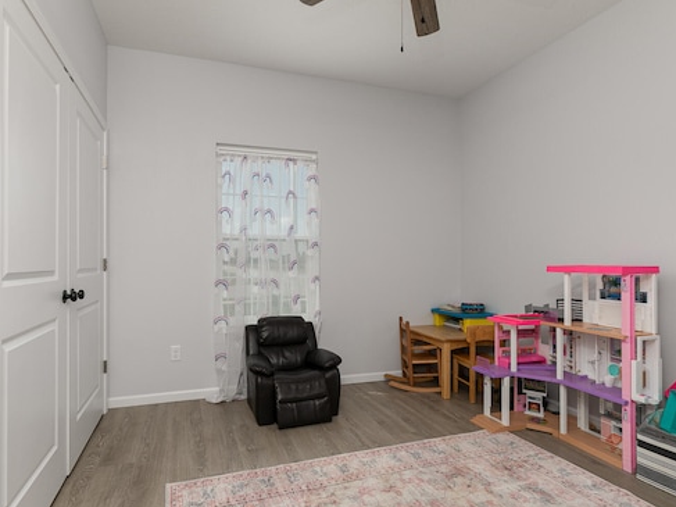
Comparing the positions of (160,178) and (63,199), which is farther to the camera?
(160,178)

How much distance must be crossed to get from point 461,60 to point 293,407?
3268 millimetres

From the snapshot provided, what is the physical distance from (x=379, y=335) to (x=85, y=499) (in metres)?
2.78

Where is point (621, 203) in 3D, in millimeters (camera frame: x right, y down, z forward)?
(1949, -341, 2897)

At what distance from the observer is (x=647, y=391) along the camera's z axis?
2493 millimetres

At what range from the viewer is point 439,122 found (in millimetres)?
4411

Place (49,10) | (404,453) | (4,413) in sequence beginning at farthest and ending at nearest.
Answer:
(404,453), (49,10), (4,413)

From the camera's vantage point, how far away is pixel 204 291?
343 centimetres

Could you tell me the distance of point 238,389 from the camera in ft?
11.2

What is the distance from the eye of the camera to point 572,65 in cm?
324

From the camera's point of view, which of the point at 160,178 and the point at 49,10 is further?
the point at 160,178

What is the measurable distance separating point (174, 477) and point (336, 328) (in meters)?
2.03

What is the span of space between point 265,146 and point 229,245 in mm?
980

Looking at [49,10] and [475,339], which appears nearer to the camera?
[49,10]

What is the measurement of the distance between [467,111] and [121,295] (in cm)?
388

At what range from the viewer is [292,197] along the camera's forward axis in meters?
3.72

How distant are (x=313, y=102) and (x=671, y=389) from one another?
3.45 metres

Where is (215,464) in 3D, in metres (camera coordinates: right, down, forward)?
(-0.74, 1.27, 2.30)

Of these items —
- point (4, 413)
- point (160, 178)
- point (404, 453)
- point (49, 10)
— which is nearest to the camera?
point (4, 413)

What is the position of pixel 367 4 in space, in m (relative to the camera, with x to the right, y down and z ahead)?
(0.19, -1.72, 2.81)

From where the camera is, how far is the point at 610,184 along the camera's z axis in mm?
2969

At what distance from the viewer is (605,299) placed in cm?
273

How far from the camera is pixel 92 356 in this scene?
2648 millimetres
